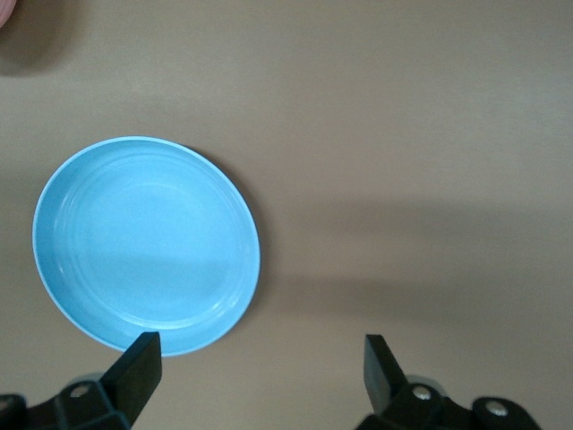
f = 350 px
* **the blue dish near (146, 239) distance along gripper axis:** 15.5 centimetres.
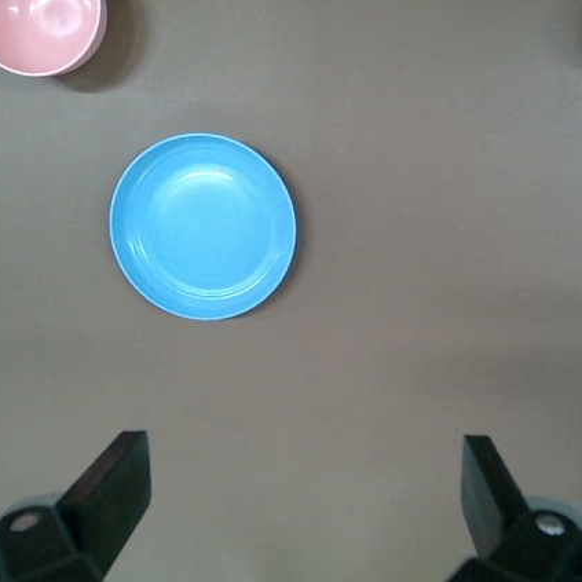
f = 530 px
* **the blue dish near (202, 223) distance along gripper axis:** 42.4 centimetres.
